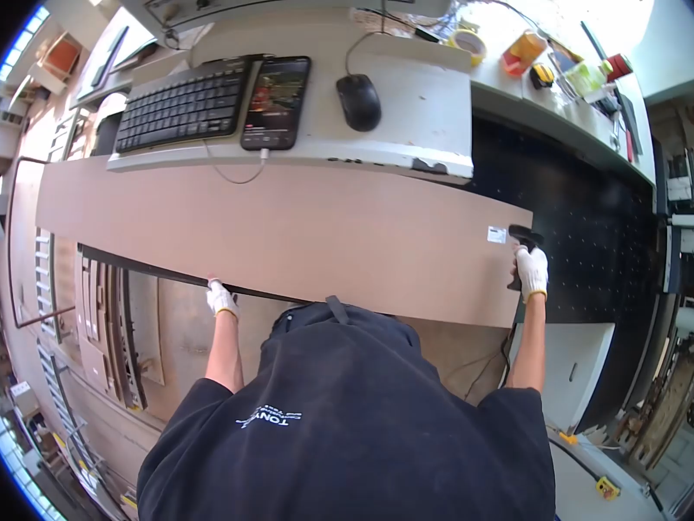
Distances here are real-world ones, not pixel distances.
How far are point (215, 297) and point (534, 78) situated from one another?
3.256ft

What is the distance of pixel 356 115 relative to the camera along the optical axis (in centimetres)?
31.6

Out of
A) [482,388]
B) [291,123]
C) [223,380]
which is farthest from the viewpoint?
[482,388]

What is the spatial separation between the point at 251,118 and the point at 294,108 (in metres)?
0.063

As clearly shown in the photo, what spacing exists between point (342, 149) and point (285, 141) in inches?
3.03

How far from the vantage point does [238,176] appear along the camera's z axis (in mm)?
321

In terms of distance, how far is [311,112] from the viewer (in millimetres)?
341

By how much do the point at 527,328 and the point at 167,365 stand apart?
2.204m

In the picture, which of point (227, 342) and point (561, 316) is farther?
point (561, 316)

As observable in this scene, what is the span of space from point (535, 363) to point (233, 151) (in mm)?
634

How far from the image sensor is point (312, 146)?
1.092ft

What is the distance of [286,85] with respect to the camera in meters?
0.315

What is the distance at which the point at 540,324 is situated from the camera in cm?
42.1

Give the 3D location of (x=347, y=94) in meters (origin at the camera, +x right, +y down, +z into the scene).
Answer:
(-0.002, -0.221, 0.308)

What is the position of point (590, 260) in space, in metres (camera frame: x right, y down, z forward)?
(0.866, 0.000, 0.656)

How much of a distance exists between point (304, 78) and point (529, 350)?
0.620 meters

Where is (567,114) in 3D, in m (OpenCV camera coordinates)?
(0.595, -0.402, 0.457)

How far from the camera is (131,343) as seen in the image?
129.4 cm

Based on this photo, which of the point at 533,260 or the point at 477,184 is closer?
the point at 533,260

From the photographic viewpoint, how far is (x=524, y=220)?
0.628m

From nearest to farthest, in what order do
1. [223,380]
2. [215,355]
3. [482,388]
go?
[223,380] < [215,355] < [482,388]

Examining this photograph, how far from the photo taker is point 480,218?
2.122ft

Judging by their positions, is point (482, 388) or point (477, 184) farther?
point (482, 388)
